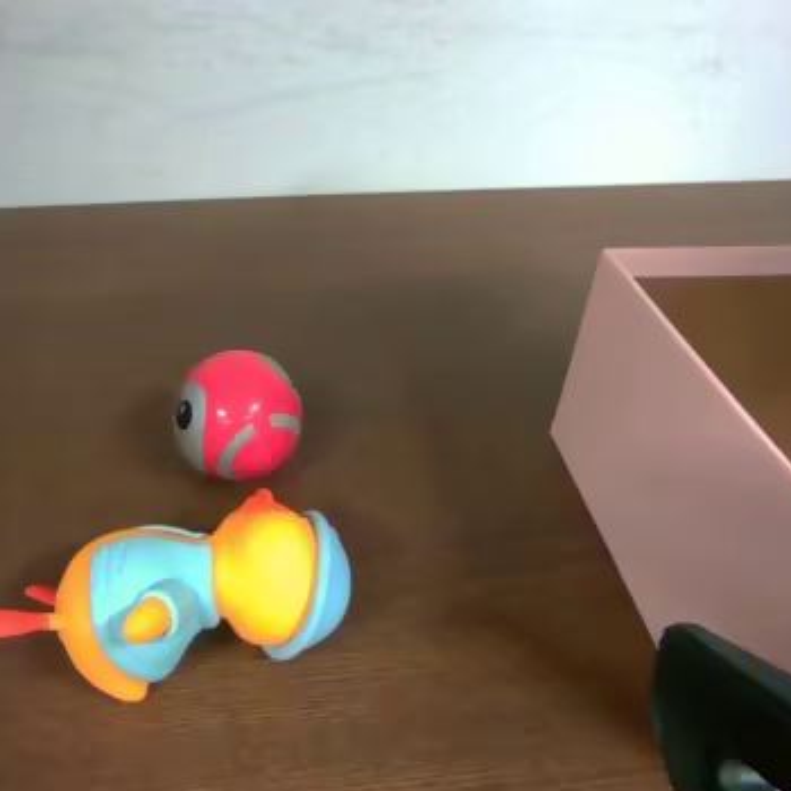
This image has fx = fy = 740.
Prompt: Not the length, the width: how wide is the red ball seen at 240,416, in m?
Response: 0.055 metres

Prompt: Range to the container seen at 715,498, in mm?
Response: 238 millimetres

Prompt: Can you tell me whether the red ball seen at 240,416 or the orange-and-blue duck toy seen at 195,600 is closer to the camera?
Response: The orange-and-blue duck toy

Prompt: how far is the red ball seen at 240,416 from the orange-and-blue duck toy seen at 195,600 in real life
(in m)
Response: 0.091 metres

